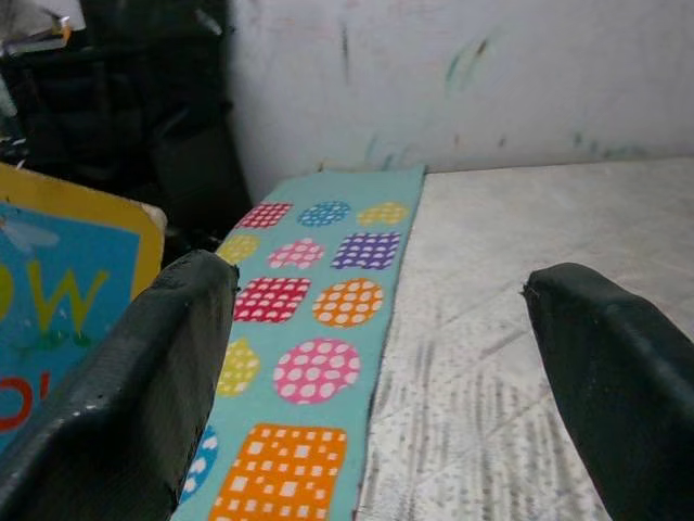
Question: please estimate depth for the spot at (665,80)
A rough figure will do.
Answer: approximately 1.00m

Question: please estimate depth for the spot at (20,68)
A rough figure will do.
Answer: approximately 1.00m

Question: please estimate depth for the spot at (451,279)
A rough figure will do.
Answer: approximately 0.78m

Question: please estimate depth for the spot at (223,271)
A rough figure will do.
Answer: approximately 0.09m

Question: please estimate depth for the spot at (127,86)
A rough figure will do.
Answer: approximately 0.94m

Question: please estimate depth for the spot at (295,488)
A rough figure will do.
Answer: approximately 0.49m

